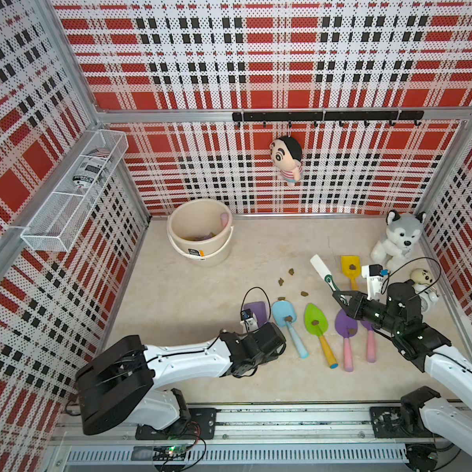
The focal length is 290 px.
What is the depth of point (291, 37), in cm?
76.5
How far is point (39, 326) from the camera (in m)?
0.706
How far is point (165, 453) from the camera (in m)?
0.706
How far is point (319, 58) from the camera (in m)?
0.806
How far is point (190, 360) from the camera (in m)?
0.510
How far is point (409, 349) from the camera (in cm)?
58.9
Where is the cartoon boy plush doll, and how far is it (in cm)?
(286, 152), 92.0 cm
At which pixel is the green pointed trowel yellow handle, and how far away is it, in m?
(315, 318), 0.938 m
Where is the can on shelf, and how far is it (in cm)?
(88, 172), 78.0 cm
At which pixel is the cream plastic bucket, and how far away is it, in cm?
(193, 224), 100.4 cm
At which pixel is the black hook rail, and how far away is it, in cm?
(289, 115), 90.2 cm
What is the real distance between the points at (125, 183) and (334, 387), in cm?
100.2
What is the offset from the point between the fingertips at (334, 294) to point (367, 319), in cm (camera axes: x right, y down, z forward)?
5.9, 4.4, -9.7
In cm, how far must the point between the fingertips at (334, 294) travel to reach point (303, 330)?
19.7
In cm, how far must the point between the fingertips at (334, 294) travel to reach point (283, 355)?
24.9
